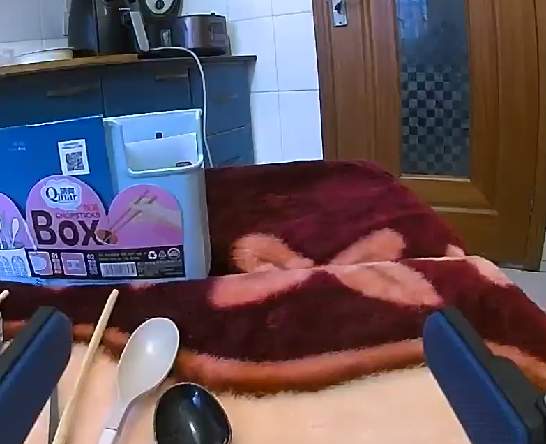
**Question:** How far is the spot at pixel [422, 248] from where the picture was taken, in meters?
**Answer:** Roughly 0.336 meters.

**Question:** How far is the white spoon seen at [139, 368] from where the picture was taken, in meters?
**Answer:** Roughly 0.190 meters.

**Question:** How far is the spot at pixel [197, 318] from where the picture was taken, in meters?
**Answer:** Roughly 0.242 meters.

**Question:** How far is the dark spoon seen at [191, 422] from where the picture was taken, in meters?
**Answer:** Roughly 0.150 meters.

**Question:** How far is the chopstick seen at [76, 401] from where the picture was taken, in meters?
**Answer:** Roughly 0.172 meters.

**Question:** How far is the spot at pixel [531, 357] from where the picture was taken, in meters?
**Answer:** Roughly 0.177 meters.

